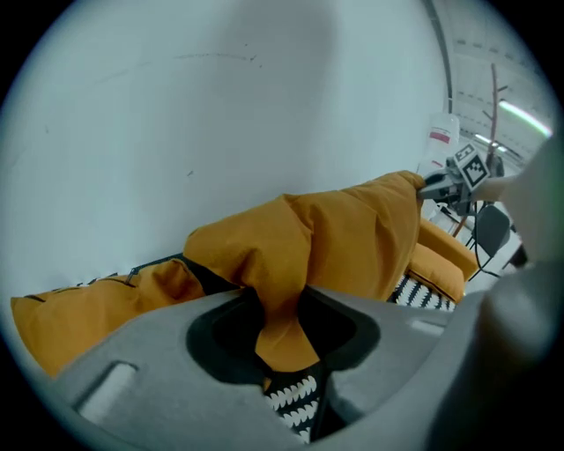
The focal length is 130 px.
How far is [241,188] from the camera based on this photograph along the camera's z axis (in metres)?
0.217

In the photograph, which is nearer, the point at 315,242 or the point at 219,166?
the point at 315,242

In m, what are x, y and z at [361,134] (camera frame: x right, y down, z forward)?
(0.216, -0.238, 0.284)

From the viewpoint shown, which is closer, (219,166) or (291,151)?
(219,166)

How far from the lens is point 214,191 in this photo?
0.642 ft

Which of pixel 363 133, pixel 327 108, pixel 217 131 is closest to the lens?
pixel 217 131

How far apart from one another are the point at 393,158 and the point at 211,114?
0.667 m

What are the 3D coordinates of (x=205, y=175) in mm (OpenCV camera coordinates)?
(-112, -71, 177)

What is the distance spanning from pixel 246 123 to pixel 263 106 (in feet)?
0.131

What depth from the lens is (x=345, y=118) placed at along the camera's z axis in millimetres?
237

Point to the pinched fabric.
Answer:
(282, 330)

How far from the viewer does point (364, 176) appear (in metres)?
0.383

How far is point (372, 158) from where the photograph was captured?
14.15 inches

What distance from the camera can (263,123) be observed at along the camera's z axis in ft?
0.579

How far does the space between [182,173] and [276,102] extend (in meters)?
0.178

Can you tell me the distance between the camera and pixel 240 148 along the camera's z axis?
7.15 inches

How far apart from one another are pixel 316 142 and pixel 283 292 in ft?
0.883

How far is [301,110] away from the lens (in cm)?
19.0
